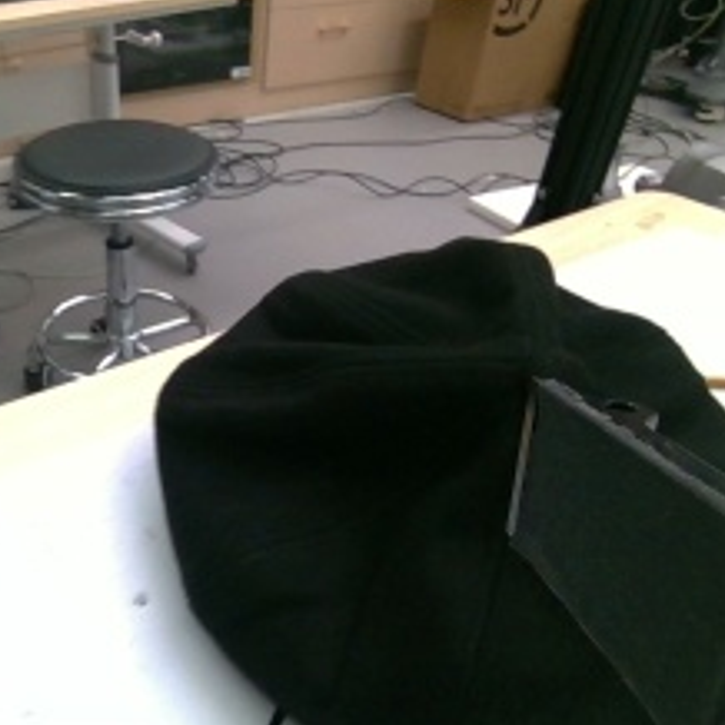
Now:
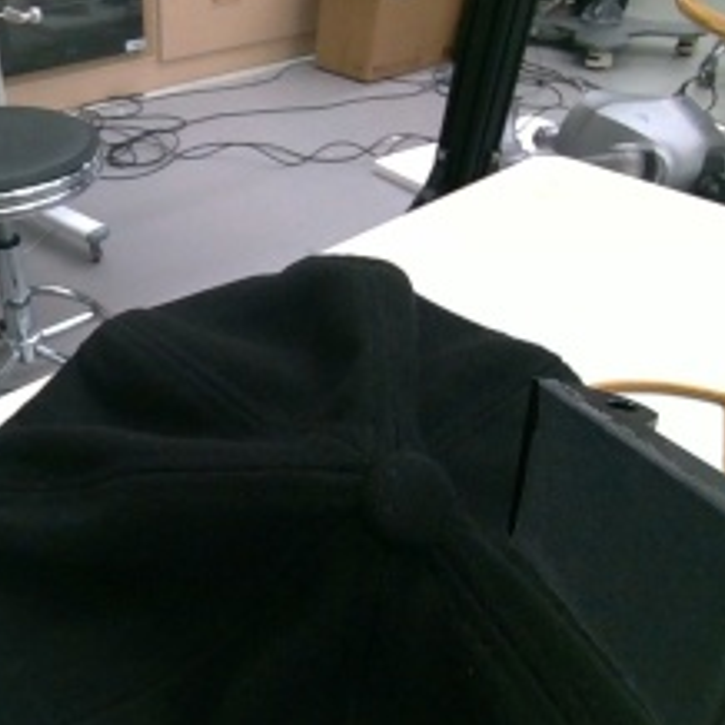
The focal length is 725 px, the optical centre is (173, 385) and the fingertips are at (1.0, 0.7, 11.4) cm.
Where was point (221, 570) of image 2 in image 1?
[406, 434]
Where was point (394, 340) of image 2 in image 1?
[541, 293]
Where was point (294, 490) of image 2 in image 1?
[471, 373]
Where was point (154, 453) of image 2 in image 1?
[353, 355]
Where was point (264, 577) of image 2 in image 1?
[441, 437]
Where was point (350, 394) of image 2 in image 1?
[509, 321]
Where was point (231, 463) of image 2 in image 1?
[418, 358]
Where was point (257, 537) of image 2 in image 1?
[439, 407]
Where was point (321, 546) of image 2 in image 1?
[489, 412]
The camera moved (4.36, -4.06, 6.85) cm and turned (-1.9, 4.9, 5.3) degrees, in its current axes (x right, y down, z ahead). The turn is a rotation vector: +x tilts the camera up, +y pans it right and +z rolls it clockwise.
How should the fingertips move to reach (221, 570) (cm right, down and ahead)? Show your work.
Same point in image 1: (406, 434)
Lens distortion: small
Corrected for the turn = (406, 434) rotated by (1.9, -4.9, -5.3) degrees = (341, 391)
Disparity in y = 391 - 570 = -179 px
Pixels from centre = 391 - 385 = 6 px
Depth = (focal length * move down - pixels from centre * move ahead) / disparity = (725 * (-4.06) - 6 * 6.85) / (-179) = (-2943.5 - 41.1) / (-179) = -2984.6 / (-179) = 16.7 cm
Right of the camera = (x - centre x) * depth / focal length = (221 - 173) * 16.7 / 725 = 1.1 cm
Down from the camera = (y - centre y) * depth / focal length = (570 - 385) * 16.7 / 725 = 4.3 cm
From the fingertips = (right, down, depth) - fingertips = (1.1, 4.3, 16.7) - (1.0, 0.7, 11.4) = (0.1, 3.6, 5.3) cm
Is that point where the fingertips would close? no
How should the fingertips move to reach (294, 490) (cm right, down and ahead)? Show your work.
Same point in image 1: (471, 373)
Lens distortion: small
Corrected for the turn = (471, 373) rotated by (1.9, -4.9, -5.3) degrees = (398, 326)
Disparity in y = 326 - 490 = -164 px
Pixels from centre = 326 - 385 = -59 px
Depth = (focal length * move down - pixels from centre * move ahead) / disparity = (725 * (-4.06) - (-59) * 6.85) / (-164) = (-2943.5 - (-404.15)) / (-164) = -2539.35 / (-164) = 15.5 cm
Right of the camera = (x - centre x) * depth / focal length = (294 - 173) * 15.5 / 725 = 2.6 cm
Down from the camera = (y - centre y) * depth / focal length = (490 - 385) * 15.5 / 725 = 2.2 cm
From the fingertips = (right, down, depth) - fingertips = (2.6, 2.2, 15.5) - (1.0, 0.7, 11.4) = (1.6, 1.5, 4.1) cm
Is that point where the fingertips would close? no
